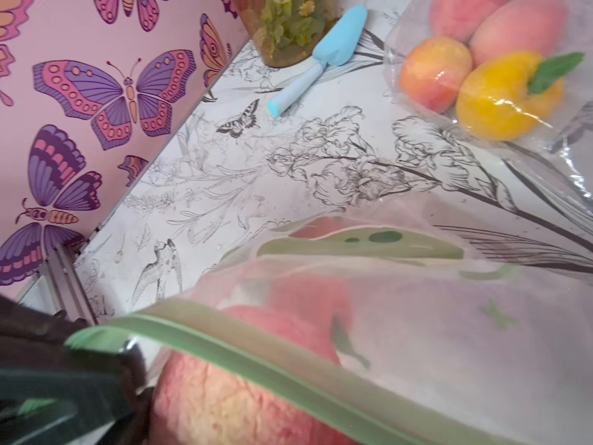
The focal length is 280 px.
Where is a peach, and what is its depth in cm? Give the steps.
Pixel: (438, 64)
Endpoints: (407, 55), (461, 84)
Size in the image = sqrt((461 - 407)^2 + (84 - 55)^2) = 61 px
Real size: about 6.3 cm
Depth = focal length * real size / size in the image = 280 * 6.3 / 61 = 28.9 cm
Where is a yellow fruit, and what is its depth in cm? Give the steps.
Pixel: (499, 113)
Endpoints: (487, 62), (529, 131)
Size in the image = sqrt((529 - 487)^2 + (131 - 62)^2) = 81 px
Real size: about 7.0 cm
Depth = focal length * real size / size in the image = 280 * 7.0 / 81 = 24.2 cm
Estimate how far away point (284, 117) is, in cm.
44.3
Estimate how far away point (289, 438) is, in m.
0.067
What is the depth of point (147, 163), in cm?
65.2
